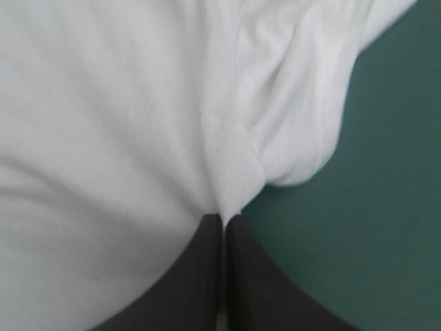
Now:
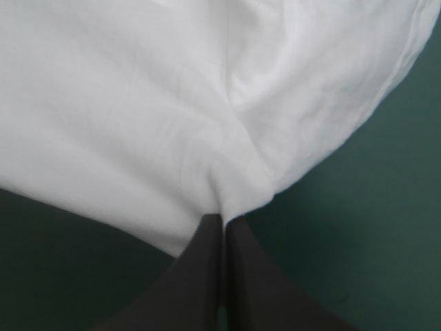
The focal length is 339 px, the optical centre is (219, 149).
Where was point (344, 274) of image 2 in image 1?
out of view
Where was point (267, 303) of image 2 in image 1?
on the gripper
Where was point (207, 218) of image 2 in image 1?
on the gripper
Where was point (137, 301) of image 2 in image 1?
on the gripper
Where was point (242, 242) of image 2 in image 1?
on the gripper
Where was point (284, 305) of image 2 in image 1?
on the gripper
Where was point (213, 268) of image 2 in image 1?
on the gripper
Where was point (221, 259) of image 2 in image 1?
on the gripper
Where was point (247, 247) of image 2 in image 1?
on the gripper
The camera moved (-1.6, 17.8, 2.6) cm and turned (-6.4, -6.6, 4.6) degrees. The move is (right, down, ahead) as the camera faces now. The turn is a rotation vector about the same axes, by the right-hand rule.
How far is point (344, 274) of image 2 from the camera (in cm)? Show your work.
Match in image 1: out of view, so can't triangulate
Depth ~ 17.4 cm
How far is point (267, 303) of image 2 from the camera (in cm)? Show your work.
Match in image 1: it moves with the camera, so can't triangulate
Depth ~ 6.8 cm
